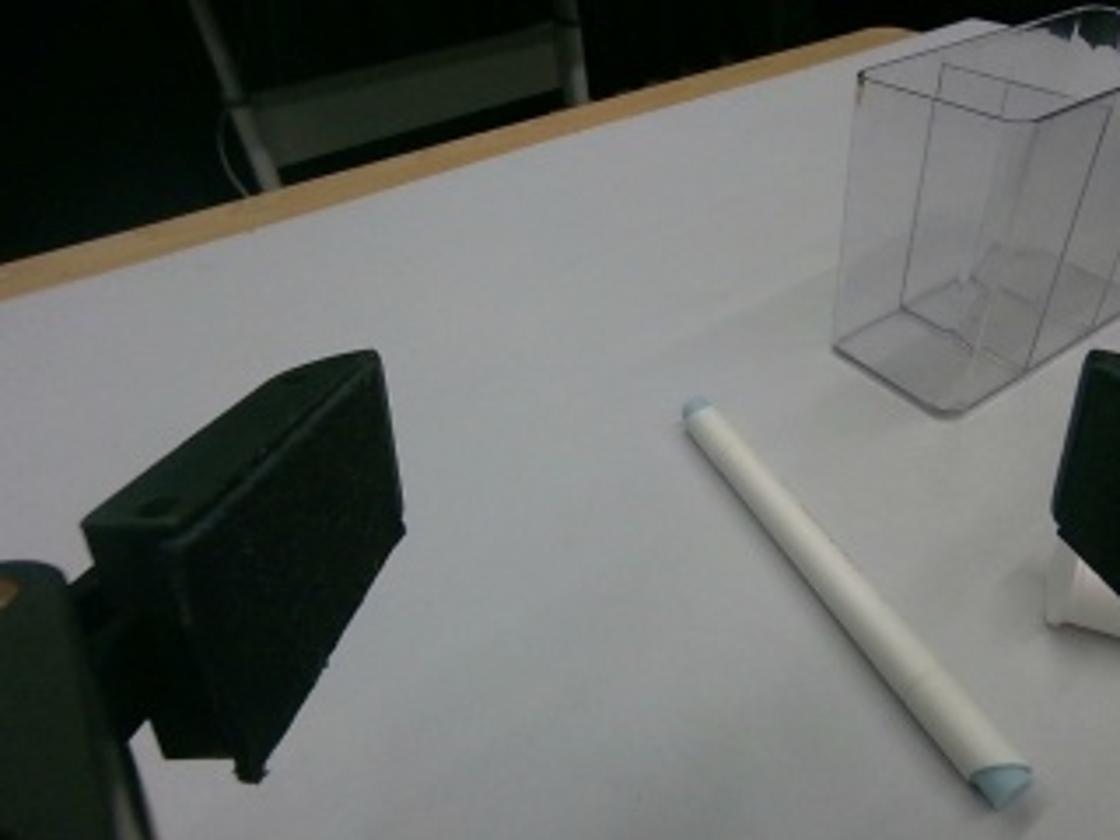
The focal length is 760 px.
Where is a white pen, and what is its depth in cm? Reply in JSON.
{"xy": [988, 761], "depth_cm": 16.2}
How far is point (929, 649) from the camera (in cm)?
18.7
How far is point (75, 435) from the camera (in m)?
0.277
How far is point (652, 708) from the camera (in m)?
0.186
